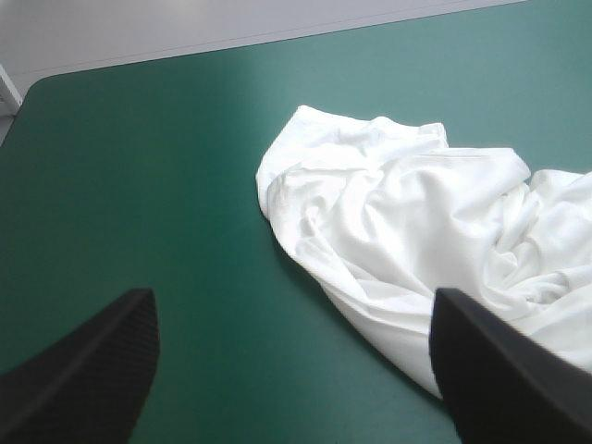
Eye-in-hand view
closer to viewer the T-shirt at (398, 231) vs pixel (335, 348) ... pixel (335, 348)
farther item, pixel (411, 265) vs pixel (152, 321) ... pixel (411, 265)
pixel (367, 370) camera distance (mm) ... 345
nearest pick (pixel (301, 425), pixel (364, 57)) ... pixel (301, 425)
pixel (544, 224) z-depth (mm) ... 419
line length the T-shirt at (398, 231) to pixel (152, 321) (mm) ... 338
